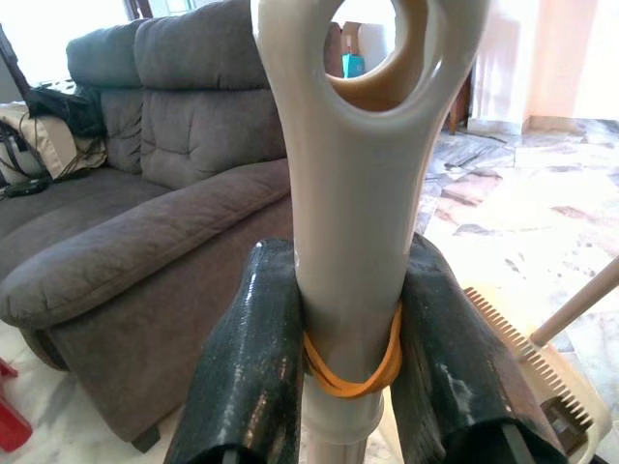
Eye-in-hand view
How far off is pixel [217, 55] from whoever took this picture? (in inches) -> 38.7 inches
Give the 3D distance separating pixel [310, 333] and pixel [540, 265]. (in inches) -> 58.9 inches
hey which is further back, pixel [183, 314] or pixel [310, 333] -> Pixel [183, 314]
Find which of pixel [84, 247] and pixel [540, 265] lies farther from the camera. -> Pixel [540, 265]
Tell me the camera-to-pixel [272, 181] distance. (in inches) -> 37.6 inches
